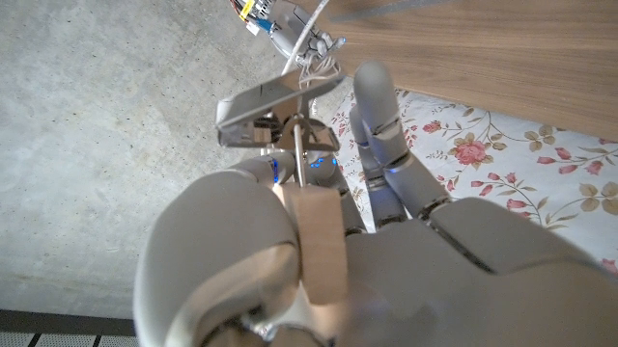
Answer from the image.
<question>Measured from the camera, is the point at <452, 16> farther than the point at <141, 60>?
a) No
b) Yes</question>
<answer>a)</answer>
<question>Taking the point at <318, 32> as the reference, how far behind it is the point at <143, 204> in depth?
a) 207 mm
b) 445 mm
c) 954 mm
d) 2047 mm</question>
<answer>b)</answer>
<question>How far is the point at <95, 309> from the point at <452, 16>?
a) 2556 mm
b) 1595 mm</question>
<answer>b)</answer>
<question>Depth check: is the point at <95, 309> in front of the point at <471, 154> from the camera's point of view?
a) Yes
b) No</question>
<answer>b)</answer>
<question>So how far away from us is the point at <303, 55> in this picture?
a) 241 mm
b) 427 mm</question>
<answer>b)</answer>
